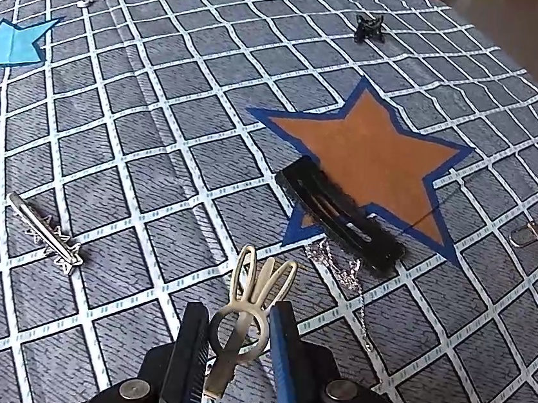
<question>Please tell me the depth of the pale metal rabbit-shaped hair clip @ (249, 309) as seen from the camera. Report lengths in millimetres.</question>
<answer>128 mm.</answer>
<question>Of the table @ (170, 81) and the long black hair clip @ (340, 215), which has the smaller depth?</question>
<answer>The long black hair clip.</answer>
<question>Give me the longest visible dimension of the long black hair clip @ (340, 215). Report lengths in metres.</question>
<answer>0.080 m.</answer>
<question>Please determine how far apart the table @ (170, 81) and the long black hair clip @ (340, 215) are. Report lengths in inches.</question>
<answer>6.2 in.</answer>
